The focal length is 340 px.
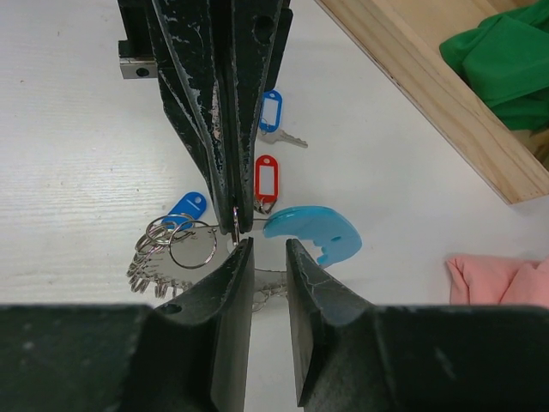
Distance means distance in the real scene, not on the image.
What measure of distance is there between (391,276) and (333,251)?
0.484 ft

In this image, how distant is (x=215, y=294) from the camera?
3.36 inches

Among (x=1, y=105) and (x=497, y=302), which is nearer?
(x=1, y=105)

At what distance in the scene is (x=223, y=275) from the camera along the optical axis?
0.327 ft

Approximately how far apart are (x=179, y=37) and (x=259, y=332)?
0.784 ft

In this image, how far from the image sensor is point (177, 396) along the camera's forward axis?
4.4cm

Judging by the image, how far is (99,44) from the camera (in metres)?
0.31

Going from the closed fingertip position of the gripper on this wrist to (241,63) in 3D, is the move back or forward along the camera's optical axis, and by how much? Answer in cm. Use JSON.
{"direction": "back", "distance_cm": 3.0}

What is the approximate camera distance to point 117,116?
0.989 feet

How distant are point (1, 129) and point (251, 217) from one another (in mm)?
265

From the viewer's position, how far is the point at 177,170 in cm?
30.2

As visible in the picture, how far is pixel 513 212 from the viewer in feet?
1.25

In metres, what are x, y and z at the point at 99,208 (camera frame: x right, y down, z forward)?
(-0.147, 0.001, 0.279)

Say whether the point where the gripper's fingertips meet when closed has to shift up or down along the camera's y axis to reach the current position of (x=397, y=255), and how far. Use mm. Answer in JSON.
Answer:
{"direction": "down", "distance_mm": 31}

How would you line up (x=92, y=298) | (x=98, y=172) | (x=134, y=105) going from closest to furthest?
(x=92, y=298) → (x=98, y=172) → (x=134, y=105)

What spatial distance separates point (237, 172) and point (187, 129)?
0.153 feet

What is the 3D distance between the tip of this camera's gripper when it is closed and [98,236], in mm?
190

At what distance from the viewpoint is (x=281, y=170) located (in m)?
0.33

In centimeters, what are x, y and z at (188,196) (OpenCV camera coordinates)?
(-7.6, -1.0, 29.6)

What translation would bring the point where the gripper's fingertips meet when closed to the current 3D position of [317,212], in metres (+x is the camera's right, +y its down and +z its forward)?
(0.023, -0.014, 0.013)

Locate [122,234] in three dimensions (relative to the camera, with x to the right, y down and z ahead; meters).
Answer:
(-0.127, 0.023, 0.278)

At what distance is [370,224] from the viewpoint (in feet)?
1.10

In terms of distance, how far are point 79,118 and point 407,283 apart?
1.123 feet

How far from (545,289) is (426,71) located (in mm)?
233

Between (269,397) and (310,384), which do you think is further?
(269,397)

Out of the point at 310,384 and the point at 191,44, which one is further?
the point at 191,44

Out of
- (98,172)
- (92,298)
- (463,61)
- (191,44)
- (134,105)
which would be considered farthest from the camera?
(463,61)
